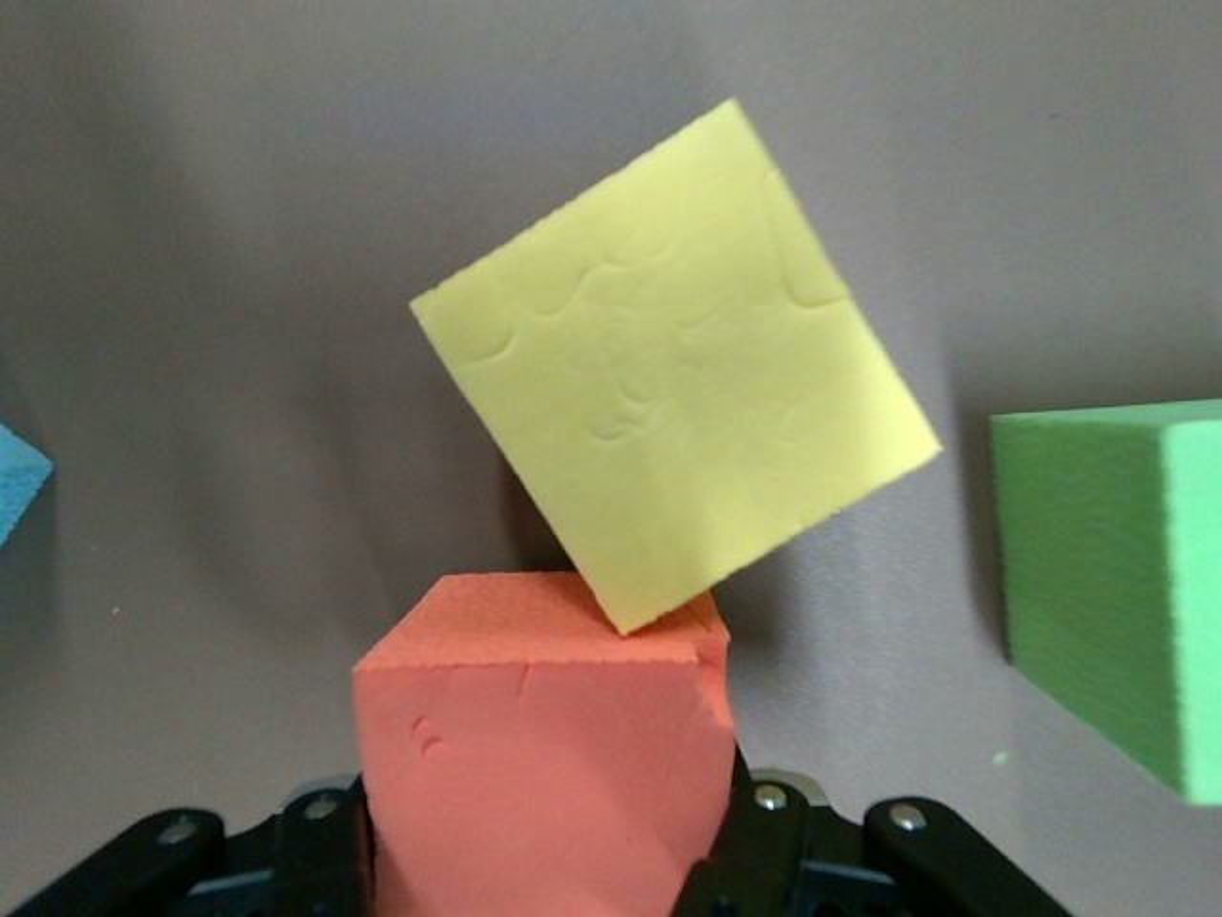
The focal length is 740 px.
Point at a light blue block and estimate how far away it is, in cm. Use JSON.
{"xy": [23, 467], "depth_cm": 17.5}
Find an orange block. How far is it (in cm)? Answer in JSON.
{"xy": [548, 755], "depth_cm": 10.7}
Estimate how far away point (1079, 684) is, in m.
0.140
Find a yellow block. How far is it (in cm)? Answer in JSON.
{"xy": [669, 358], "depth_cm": 10.9}
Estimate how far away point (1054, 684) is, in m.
0.150
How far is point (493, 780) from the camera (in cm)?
10.7
